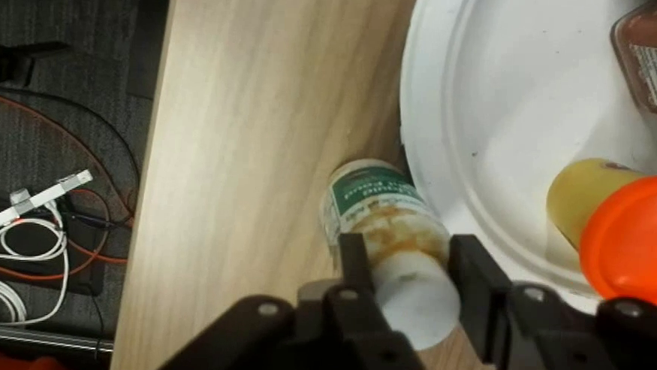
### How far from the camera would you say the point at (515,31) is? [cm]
22.6 cm

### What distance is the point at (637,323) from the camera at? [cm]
11.6 cm

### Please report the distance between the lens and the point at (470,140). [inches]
9.3 in

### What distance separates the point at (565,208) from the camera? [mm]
230 mm

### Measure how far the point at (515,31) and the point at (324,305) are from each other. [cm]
15.5 cm

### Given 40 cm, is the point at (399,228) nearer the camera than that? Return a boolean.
true

